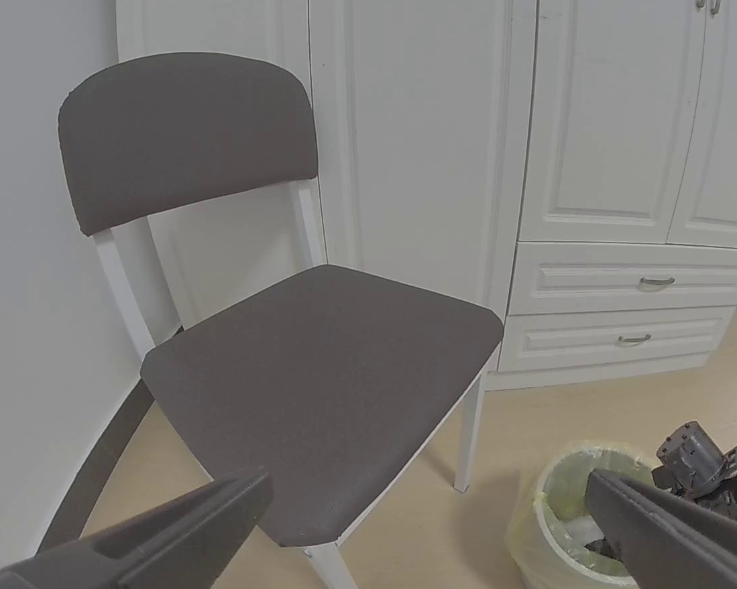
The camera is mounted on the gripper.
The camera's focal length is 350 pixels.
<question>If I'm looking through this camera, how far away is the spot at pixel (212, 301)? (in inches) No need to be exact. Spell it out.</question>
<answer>Thirty-one inches</answer>
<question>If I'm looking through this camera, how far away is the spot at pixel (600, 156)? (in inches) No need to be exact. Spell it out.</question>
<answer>Twenty-three inches</answer>
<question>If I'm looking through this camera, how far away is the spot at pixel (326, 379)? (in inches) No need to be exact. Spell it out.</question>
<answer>Fifteen inches</answer>
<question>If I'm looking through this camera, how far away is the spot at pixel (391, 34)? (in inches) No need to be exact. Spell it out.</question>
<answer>Twenty inches</answer>
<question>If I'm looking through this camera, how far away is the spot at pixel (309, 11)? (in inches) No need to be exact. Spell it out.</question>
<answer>Twenty inches</answer>
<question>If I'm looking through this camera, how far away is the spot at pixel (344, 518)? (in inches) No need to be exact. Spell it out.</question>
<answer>Ten inches</answer>
